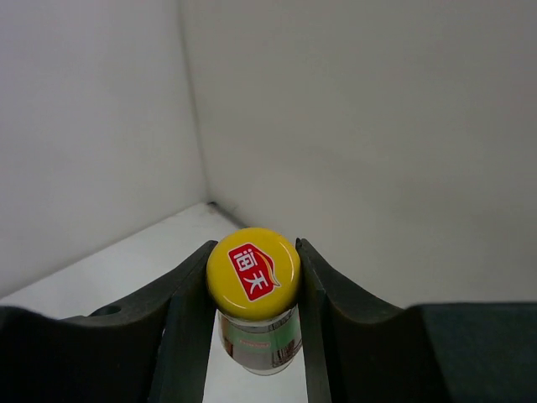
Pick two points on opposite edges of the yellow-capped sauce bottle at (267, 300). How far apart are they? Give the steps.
Physical size ~ 2.6 cm
Endpoints: (216, 302), (296, 300)
Size in pixels = sqrt((296 - 216)**2 + (302 - 300)**2) = 80 px
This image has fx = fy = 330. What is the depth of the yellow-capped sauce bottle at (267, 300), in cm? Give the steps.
Depth = focal length * physical size / size in pixels = 330 * 2.6 / 80 = 10.7 cm
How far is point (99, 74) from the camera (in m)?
0.62
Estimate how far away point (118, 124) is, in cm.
68.5
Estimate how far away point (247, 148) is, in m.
0.70
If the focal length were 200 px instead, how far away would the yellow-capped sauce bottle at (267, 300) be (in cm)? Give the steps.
Depth = focal length * physical size / size in pixels = 200 * 2.6 / 80 = 6.5 cm
